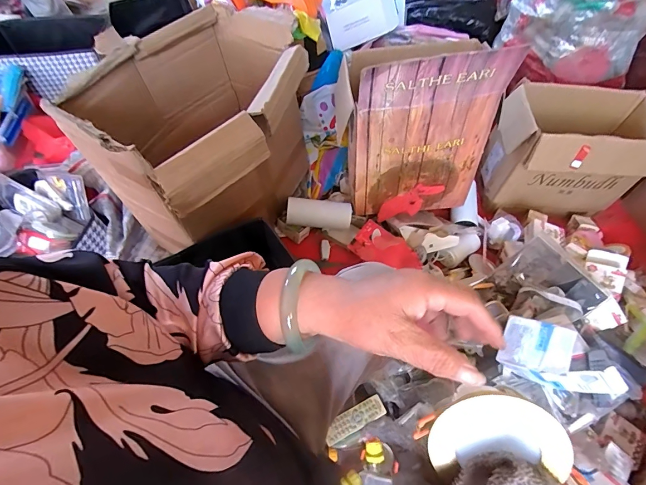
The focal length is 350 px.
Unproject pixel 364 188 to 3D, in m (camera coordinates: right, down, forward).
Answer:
(0.107, -0.139, 0.910)

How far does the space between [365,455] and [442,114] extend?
70.3 cm

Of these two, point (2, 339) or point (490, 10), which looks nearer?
point (2, 339)

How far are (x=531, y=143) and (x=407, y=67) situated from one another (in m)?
0.469

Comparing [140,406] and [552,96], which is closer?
[140,406]

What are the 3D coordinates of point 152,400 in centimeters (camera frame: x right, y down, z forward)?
(-11.0, 10.2, 22.8)

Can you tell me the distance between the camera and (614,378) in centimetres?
58.1

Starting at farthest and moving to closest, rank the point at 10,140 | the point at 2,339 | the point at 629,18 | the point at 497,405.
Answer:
the point at 10,140 > the point at 629,18 > the point at 497,405 > the point at 2,339

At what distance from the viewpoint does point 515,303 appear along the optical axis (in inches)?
32.80

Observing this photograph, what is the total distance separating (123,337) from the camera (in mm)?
241

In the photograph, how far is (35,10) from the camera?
188.6 cm

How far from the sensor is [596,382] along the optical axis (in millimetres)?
596

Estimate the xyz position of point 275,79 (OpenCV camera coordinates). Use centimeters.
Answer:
(-9.9, -33.8, 73.3)

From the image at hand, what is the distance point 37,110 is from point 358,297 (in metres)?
1.697

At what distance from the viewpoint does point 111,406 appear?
20.3cm

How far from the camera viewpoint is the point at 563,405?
697 mm

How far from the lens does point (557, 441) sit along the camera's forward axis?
24.6cm

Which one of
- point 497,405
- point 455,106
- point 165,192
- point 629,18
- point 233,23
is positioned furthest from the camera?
point 629,18

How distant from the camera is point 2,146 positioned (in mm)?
1223

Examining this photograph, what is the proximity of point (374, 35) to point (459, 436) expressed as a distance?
4.084 ft

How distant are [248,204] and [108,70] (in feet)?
1.263

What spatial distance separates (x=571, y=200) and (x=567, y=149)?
246 millimetres

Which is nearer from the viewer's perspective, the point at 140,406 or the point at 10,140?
the point at 140,406
